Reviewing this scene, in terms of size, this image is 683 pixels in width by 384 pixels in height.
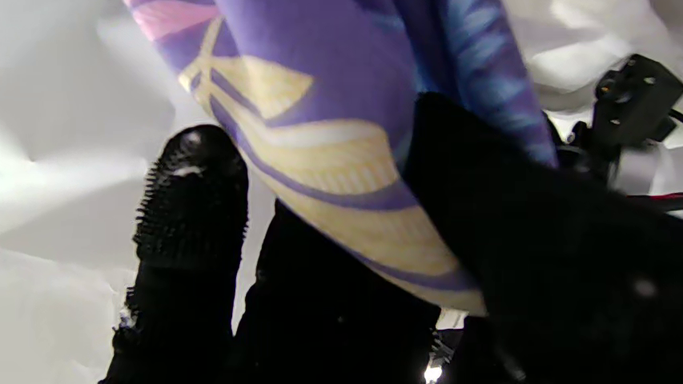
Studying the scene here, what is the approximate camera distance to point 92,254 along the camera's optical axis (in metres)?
0.736

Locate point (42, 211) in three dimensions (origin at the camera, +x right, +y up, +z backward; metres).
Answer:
(-0.457, -0.030, -0.662)

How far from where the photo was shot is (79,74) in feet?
2.160

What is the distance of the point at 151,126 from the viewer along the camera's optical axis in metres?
0.792

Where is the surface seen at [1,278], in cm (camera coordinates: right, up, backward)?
(-49.9, -12.7, -63.6)

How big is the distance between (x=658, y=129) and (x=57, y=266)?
793mm

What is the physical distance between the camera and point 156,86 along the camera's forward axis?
0.779m

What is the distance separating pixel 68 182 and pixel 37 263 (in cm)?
13.4

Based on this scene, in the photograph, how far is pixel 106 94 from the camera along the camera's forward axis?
70.8 centimetres

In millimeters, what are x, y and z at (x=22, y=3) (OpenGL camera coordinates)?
(-406, 240, -540)

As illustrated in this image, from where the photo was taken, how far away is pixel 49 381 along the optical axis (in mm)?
690

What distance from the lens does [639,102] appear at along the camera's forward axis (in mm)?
246

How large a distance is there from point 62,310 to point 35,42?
416 millimetres

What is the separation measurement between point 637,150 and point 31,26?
68.9 cm

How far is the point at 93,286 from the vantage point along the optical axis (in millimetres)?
743

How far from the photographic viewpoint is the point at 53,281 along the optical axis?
2.272 ft

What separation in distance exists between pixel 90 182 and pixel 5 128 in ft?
0.526

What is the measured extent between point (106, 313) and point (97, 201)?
0.198 m
